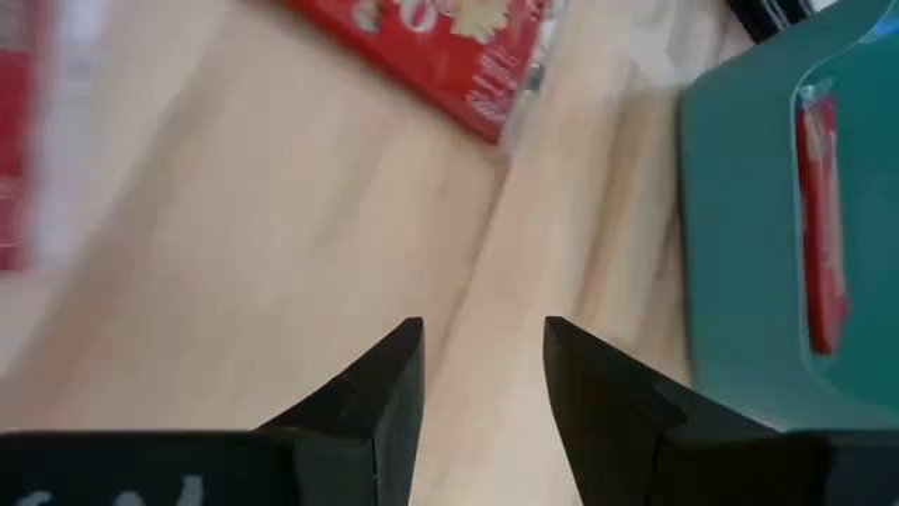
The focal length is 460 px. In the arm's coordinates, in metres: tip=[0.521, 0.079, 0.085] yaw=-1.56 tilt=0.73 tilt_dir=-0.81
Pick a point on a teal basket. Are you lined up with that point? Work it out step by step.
Teal basket: pixel (797, 388)
Spot straight below the gripper: (350, 322)
Offset right in the image ≈ 0.236 m
Offset up in the image ≈ -0.040 m
Image right, in the arm's axes = (cos(yaw), sin(yaw)) = (cos(-1.56), sin(-1.56)) = (0.011, -1.000)
Image up, in the arm's axes = (-sin(yaw), cos(yaw)) = (1.000, 0.011)
Move = offset right × image right + offset up × image up = 0.236 × (0.011, -1.000) + (-0.040) × (1.000, 0.011) = (-0.037, -0.236) m
New position = tip + move = (0.521, 0.079) + (-0.037, -0.236) = (0.484, -0.157) m
Length of the move = √((-0.037)² + (-0.236)²) = 0.239 m
Lined up (within 0.02 m)? 0.239 ≥ 0.02, so no
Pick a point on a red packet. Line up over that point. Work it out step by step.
Red packet: pixel (457, 47)
Spot straight below the gripper: (350, 322)
Offset right in the image ≈ 0.039 m
Offset up in the image ≈ 0.122 m
Image right, in the arm's axes = (cos(yaw), sin(yaw)) = (cos(-1.56), sin(-1.56)) = (0.011, -1.000)
Image up, in the arm's axes = (-sin(yaw), cos(yaw)) = (1.000, 0.011)
Move = offset right × image right + offset up × image up = 0.039 × (0.011, -1.000) + 0.122 × (1.000, 0.011) = (0.122, -0.038) m
New position = tip + move = (0.521, 0.079) + (0.122, -0.038) = (0.643, 0.041) m
Length of the move = √(0.122² + (-0.038)²) = 0.128 m
Lined up already (within 0.02 m)? 0.128 ≥ 0.02, so no
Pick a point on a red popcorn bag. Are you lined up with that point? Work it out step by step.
Red popcorn bag: pixel (816, 118)
Spot straight below the gripper: (350, 322)
Offset right in the image ≈ 0.271 m
Offset up in the image ≈ 0.122 m
Image right, in the arm's axes = (cos(yaw), sin(yaw)) = (cos(-1.56), sin(-1.56)) = (0.011, -1.000)
Image up, in the arm's axes = (-sin(yaw), cos(yaw)) = (1.000, 0.011)
Move = offset right × image right + offset up × image up = 0.271 × (0.011, -1.000) + 0.122 × (1.000, 0.011) = (0.125, -0.270) m
New position = tip + move = (0.521, 0.079) + (0.125, -0.270) = (0.646, -0.191) m
Length of the move = √(0.125² + (-0.270)²) = 0.298 m
Lined up (within 0.02 m)? 0.298 ≥ 0.02, so no
